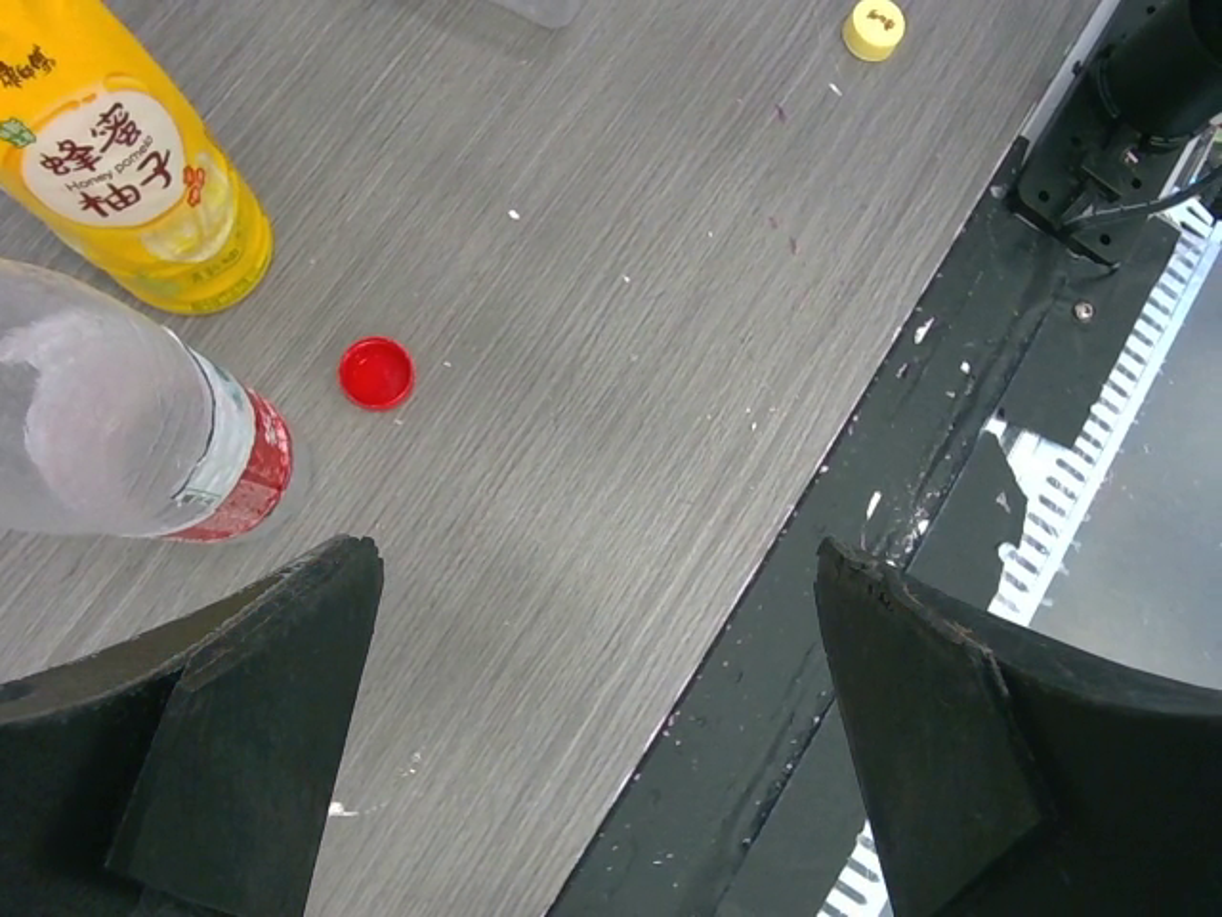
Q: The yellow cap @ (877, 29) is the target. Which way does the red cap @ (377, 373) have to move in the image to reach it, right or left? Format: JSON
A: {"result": "right"}
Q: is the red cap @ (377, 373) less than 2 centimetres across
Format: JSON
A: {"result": false}
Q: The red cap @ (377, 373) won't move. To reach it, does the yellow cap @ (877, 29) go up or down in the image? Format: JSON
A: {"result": "down"}
